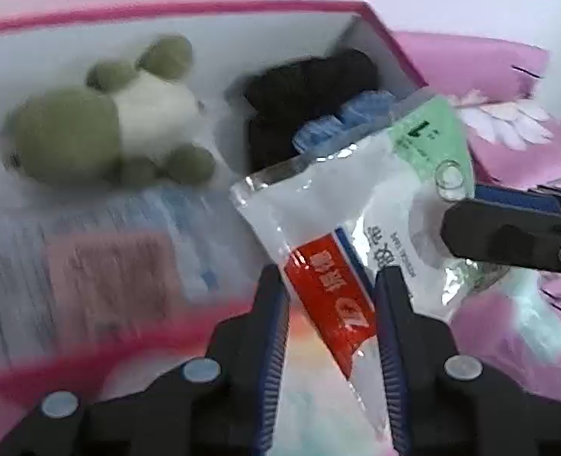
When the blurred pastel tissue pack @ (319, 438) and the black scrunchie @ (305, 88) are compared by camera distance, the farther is the black scrunchie.
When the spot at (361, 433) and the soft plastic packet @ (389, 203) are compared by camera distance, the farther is the spot at (361, 433).
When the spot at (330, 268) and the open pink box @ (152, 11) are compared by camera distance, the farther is the open pink box @ (152, 11).
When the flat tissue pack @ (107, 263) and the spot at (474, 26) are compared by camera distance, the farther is the spot at (474, 26).
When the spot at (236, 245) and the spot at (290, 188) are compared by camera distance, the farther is the spot at (236, 245).
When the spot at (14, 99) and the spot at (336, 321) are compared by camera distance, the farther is the spot at (14, 99).
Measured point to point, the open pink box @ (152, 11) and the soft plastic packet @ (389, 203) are 187 millimeters apart.
